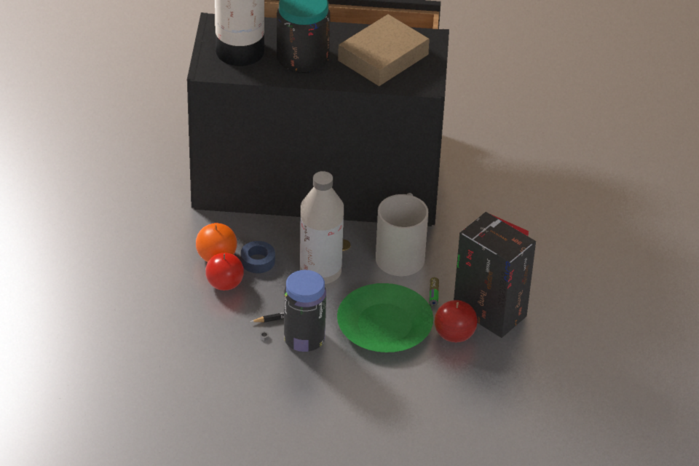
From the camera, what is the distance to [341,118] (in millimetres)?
3227

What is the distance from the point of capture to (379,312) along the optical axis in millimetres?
3217

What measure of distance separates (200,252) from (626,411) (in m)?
0.71

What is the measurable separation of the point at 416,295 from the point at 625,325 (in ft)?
1.08

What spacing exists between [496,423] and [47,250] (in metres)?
0.78

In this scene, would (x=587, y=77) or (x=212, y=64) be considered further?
(x=587, y=77)

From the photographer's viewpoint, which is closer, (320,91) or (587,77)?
(320,91)

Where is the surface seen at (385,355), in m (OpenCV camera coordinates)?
(0.055, 0.187, 3.156)

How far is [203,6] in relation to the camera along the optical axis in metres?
3.78

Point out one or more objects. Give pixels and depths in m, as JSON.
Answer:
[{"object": "mug", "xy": [401, 234], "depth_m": 3.222}]

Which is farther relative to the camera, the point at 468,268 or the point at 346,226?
the point at 346,226

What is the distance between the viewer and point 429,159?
327.1 cm

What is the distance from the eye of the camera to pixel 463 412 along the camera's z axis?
3076 millimetres

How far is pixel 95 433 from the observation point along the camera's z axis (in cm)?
302.6

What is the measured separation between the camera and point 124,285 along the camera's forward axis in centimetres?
325.2

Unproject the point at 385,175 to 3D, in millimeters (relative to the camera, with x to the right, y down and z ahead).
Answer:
(58, -91, 3302)

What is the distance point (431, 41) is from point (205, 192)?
44.0cm

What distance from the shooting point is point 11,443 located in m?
3.01
